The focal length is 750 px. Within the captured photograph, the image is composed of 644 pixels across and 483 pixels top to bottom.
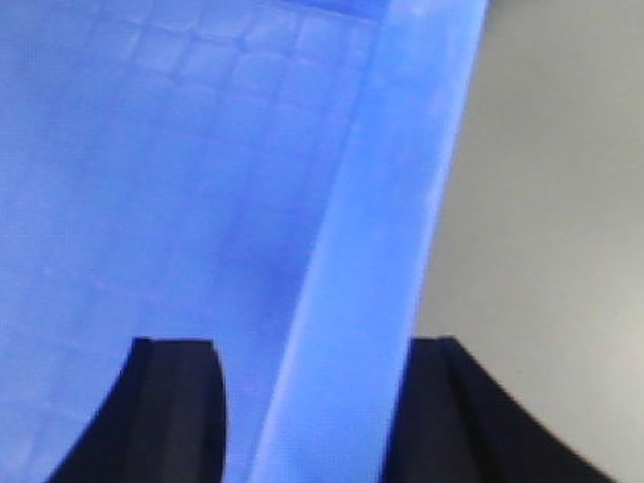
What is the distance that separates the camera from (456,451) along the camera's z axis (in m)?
0.090

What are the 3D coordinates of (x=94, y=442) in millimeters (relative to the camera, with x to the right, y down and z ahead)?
(-26, 23, 89)

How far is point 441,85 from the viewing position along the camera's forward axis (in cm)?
14.5

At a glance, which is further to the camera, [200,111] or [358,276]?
[200,111]

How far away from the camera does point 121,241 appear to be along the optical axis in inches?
10.78

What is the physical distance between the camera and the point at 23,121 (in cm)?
28.7

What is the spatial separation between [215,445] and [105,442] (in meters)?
0.016

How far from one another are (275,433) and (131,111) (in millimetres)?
200

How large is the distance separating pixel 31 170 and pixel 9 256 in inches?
1.35

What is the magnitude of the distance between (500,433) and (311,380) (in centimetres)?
3.5

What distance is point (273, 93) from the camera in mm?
293

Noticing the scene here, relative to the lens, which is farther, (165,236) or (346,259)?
(165,236)

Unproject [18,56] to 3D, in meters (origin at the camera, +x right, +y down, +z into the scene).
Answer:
(-0.121, -0.074, 0.295)

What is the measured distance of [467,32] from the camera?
15.0cm

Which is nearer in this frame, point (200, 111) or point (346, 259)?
point (346, 259)

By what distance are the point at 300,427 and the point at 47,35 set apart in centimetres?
24.1

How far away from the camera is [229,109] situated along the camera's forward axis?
0.290 metres

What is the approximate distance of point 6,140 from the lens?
0.288 meters

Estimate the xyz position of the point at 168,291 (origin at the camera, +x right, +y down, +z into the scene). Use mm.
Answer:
(-54, 18, 266)

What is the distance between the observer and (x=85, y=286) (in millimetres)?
269
